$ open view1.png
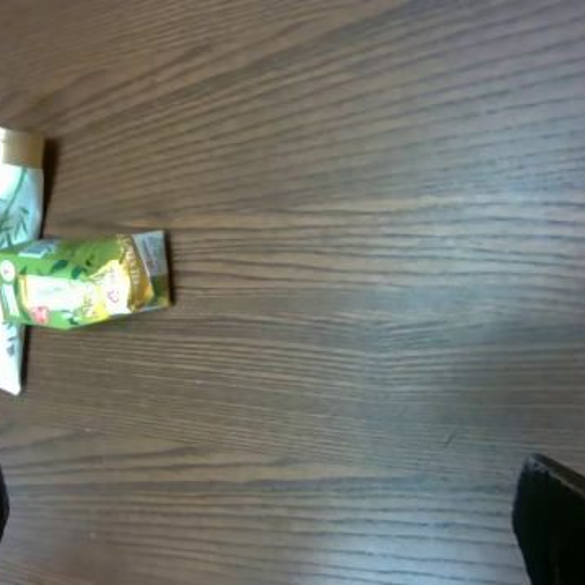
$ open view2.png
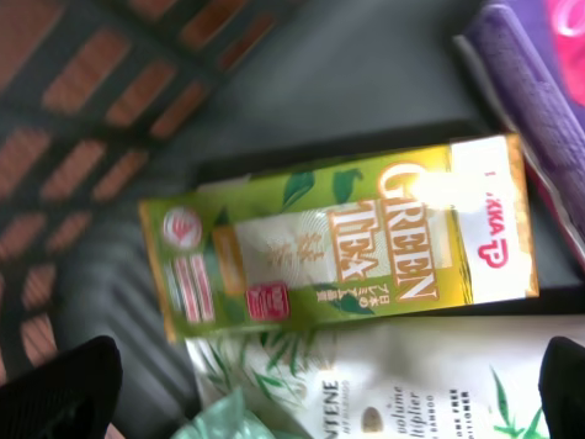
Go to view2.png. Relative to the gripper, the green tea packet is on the right.
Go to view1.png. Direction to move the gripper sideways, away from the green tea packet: right.
